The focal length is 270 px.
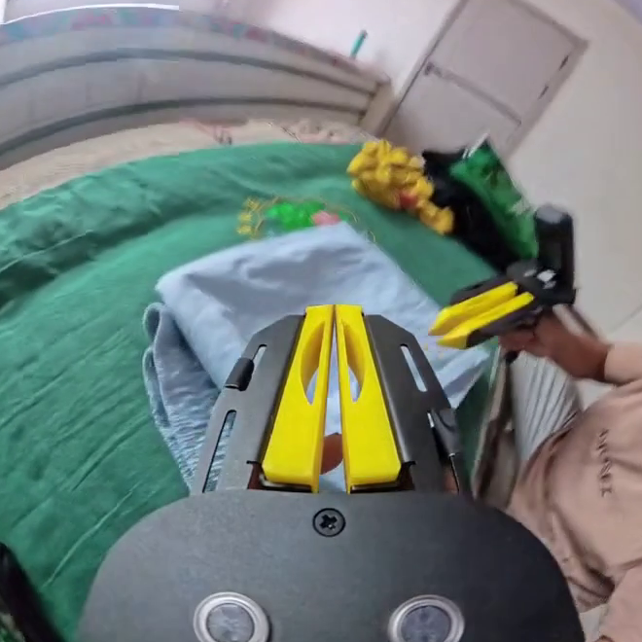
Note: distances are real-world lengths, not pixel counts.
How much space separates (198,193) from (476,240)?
101.3 cm

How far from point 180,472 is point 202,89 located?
201.0 cm

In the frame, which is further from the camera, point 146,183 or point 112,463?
point 146,183

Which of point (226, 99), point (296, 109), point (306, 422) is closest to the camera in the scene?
point (306, 422)

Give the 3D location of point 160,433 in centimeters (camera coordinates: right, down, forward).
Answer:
(-20.6, 14.2, 30.0)

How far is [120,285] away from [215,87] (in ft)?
5.807

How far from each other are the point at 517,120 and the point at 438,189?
2702 mm

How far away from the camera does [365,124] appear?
2.945 m

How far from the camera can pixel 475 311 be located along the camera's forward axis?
242 millimetres

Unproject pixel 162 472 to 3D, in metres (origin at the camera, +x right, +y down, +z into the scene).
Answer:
(-0.194, 0.183, 0.275)

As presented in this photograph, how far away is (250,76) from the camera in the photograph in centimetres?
144.0

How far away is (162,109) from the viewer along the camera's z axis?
1181 millimetres

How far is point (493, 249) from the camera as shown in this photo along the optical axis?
3.173ft

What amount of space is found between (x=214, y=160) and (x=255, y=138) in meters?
0.323

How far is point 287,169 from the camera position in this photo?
2.629 ft

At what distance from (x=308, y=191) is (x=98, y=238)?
23.12 inches

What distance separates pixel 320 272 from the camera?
1.685 ft

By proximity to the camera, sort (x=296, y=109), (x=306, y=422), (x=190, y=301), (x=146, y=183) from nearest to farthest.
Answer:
(x=306, y=422), (x=190, y=301), (x=146, y=183), (x=296, y=109)

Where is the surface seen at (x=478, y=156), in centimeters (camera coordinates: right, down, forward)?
(68.5, -72.6, 95.4)

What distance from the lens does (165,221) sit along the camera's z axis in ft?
1.717

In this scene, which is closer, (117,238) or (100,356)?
(100,356)

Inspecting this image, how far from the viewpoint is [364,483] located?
63 mm
